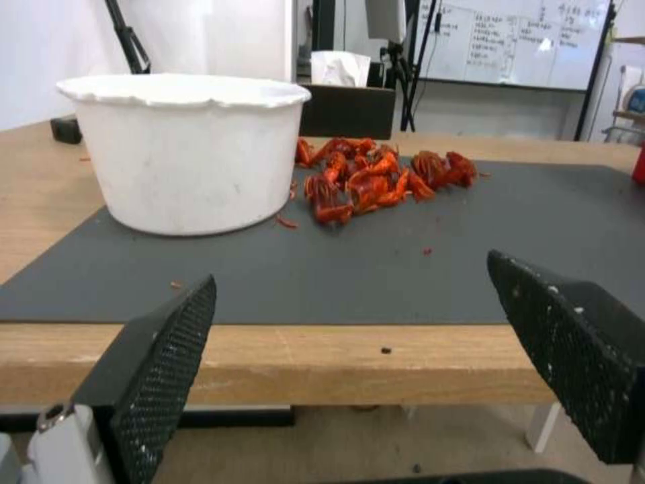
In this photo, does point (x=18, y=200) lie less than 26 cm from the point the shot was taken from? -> no
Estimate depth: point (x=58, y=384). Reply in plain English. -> The distance from the camera to point (x=58, y=384) is 18 cm.
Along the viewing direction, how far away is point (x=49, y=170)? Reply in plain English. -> Looking through the camera, point (x=49, y=170) is about 43 cm away.
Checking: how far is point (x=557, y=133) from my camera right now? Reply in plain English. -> Seen from the camera, point (x=557, y=133) lies at a depth of 291 cm.
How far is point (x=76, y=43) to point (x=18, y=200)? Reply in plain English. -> As the crow flies, point (x=76, y=43) to point (x=18, y=200) is 51 cm.
